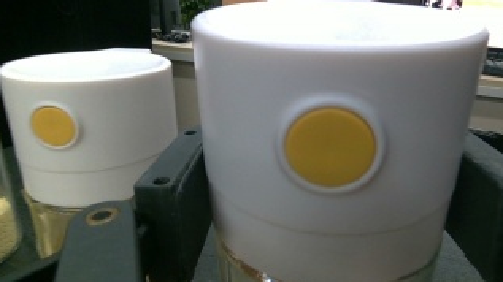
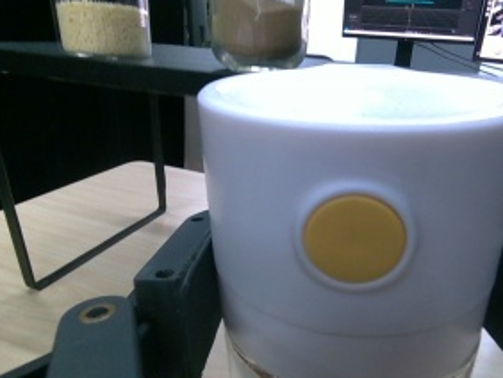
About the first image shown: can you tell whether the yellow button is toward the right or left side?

right

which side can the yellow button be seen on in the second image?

right

